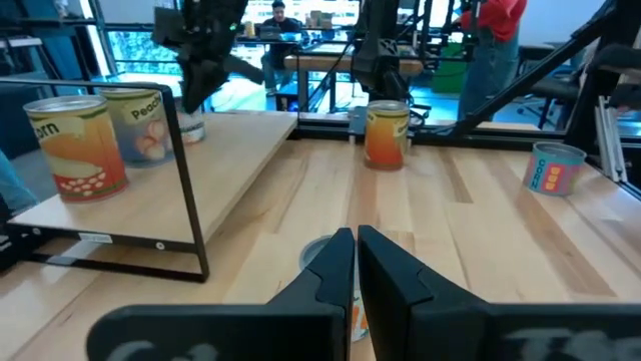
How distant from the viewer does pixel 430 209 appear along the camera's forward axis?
42.7 cm

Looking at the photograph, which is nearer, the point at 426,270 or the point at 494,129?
the point at 426,270

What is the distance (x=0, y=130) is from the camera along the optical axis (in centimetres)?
243.7

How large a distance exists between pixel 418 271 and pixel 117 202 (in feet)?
1.209

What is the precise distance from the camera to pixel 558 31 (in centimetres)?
347.5

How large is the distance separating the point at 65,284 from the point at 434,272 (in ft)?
1.182

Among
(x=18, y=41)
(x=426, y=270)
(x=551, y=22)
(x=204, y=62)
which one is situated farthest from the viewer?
(x=551, y=22)

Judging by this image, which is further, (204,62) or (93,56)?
(93,56)

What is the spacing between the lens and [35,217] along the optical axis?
32.0cm

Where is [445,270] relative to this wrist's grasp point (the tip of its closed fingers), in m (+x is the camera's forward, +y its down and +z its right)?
(0.215, 0.067, 0.112)

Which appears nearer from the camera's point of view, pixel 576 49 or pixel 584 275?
pixel 584 275

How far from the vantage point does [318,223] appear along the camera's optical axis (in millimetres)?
397

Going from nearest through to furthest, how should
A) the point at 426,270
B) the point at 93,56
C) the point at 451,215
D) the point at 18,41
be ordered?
the point at 426,270 → the point at 451,215 → the point at 18,41 → the point at 93,56

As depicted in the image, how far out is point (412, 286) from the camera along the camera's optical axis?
0.213 feet

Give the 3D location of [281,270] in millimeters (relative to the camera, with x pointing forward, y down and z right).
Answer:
(323, 86, -41)

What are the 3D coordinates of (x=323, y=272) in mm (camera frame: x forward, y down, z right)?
(72, 20, 0)

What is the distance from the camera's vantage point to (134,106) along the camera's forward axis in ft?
1.260

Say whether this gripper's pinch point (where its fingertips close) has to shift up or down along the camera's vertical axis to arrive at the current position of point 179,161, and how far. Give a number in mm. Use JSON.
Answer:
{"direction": "up", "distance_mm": 36}

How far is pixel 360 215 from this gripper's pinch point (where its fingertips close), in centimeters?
30.6

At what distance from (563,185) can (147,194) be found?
53.9cm

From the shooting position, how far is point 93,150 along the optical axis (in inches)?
12.97

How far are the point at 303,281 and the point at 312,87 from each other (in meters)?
2.055

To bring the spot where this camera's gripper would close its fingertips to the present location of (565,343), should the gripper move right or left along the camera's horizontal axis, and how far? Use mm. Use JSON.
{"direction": "right", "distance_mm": 17}

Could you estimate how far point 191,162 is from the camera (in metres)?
0.440

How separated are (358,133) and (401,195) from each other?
0.212 m

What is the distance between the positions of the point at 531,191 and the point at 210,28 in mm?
503

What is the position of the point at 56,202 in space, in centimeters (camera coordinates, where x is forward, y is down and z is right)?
(34.4, 1.9, -28.6)
